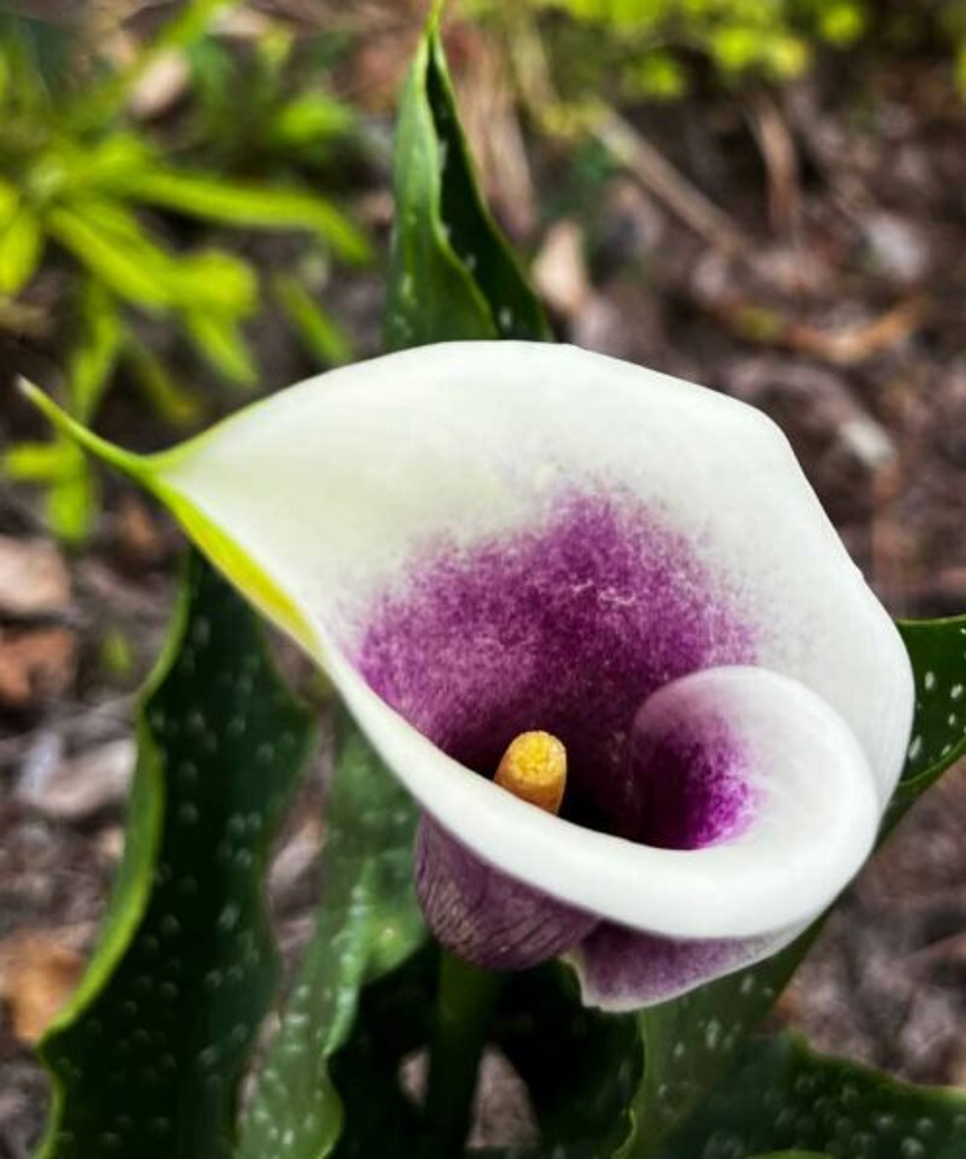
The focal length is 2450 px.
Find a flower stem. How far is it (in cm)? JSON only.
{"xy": [456, 1051], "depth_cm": 27.4}
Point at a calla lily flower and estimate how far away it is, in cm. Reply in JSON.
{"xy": [572, 644], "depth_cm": 24.1}
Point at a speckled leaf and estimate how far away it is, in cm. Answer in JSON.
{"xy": [447, 228], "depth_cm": 28.6}
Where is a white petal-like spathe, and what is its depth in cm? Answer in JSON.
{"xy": [511, 476], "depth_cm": 22.3}
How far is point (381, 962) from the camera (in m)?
0.282
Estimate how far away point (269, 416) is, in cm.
20.7
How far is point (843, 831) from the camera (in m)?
0.210
